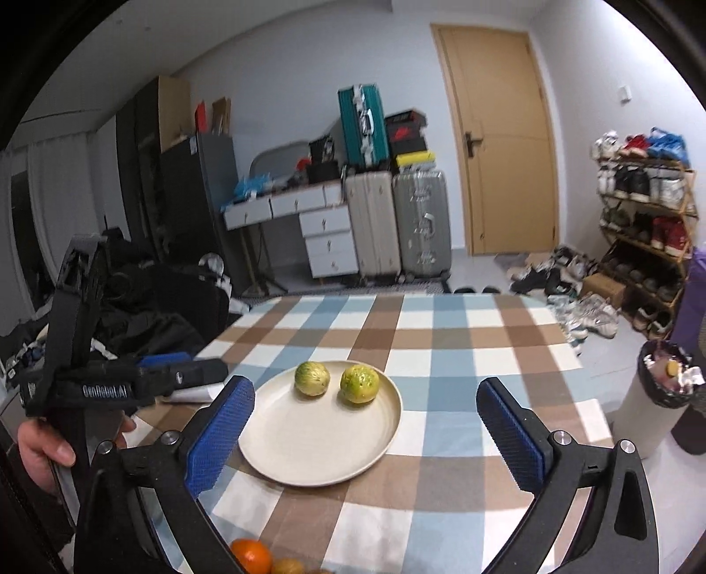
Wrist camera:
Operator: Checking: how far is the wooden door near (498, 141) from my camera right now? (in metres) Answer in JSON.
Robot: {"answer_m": 1.80}
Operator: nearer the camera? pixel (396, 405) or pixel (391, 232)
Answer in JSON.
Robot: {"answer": "pixel (396, 405)"}
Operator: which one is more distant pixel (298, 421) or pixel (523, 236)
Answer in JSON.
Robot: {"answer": "pixel (523, 236)"}
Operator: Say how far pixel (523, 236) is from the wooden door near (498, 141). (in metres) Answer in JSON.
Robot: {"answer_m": 0.90}
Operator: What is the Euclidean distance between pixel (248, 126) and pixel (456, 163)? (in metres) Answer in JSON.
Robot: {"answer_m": 1.92}
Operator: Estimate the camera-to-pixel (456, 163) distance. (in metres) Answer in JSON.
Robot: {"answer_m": 1.96}
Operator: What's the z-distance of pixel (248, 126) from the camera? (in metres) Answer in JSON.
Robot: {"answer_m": 1.95}
